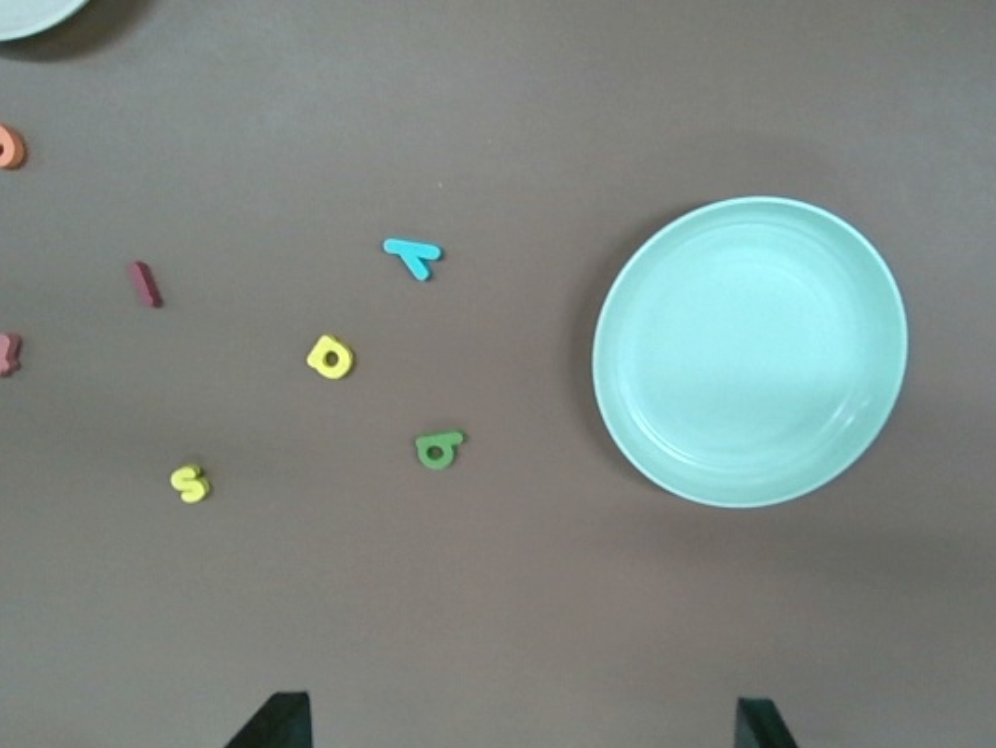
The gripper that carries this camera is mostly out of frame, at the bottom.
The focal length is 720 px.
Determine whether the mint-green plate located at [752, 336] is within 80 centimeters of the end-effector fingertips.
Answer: Yes.
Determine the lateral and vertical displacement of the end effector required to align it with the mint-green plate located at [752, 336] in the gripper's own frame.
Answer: 12.8 centimeters to the right / 9.8 centimeters up.
